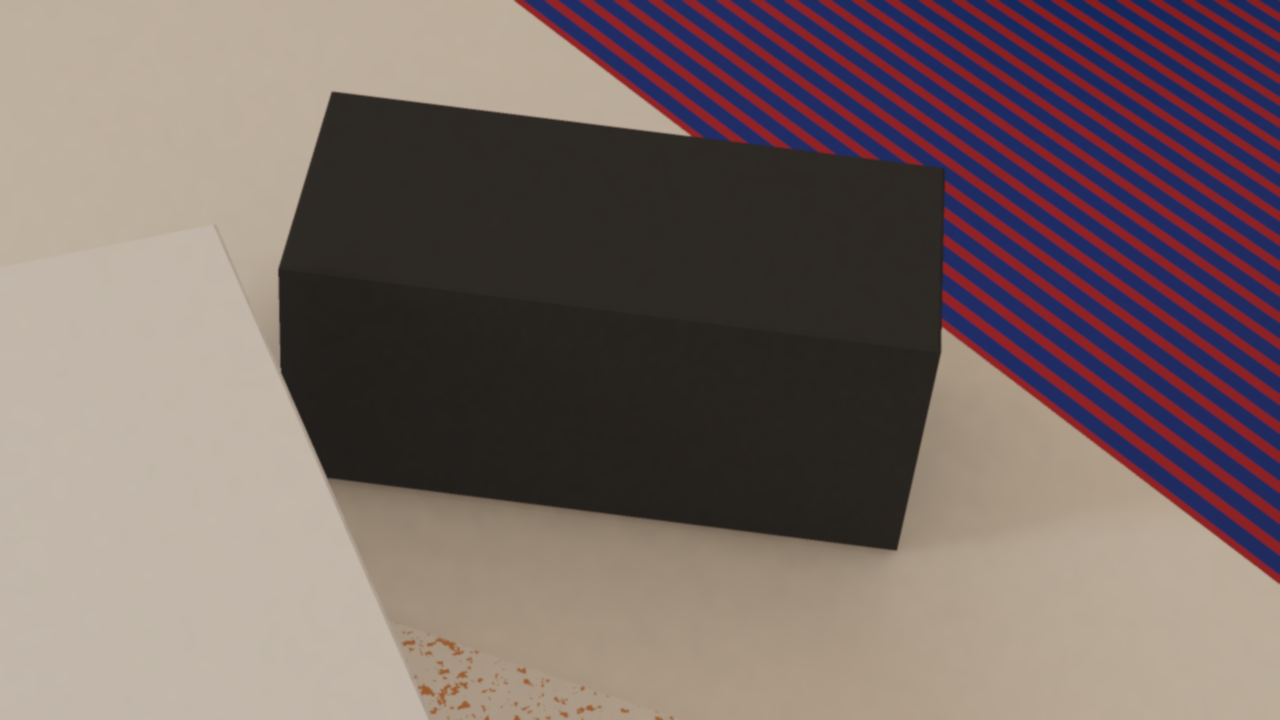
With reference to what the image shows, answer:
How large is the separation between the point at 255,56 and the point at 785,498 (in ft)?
0.670

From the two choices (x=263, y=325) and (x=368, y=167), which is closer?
(x=368, y=167)

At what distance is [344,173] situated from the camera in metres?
0.545

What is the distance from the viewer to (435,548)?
0.553 m

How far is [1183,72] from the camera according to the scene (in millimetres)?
1789

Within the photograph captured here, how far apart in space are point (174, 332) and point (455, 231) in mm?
74

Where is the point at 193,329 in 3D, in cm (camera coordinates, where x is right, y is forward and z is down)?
(-8.3, 48.4, -0.6)

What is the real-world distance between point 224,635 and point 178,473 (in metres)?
0.038

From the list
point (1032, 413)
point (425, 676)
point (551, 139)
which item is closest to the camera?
point (425, 676)

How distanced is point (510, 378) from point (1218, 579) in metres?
0.161

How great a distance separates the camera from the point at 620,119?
663 mm

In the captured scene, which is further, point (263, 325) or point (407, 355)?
point (263, 325)

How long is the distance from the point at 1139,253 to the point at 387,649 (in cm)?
127.1

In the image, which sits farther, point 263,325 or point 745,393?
point 263,325

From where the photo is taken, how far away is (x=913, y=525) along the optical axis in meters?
0.569

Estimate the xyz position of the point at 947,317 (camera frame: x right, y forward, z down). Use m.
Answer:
(0.188, 1.590, -0.026)

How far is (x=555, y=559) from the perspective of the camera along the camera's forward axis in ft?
1.817

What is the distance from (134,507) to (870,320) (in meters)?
0.157

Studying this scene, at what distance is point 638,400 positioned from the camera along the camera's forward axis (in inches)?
21.21

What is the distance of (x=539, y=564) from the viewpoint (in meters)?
0.553

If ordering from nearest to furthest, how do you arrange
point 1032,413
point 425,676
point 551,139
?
point 425,676 < point 551,139 < point 1032,413

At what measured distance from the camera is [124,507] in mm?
451

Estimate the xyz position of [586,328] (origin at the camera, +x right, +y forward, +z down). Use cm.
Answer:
(-1.1, 52.6, -0.6)
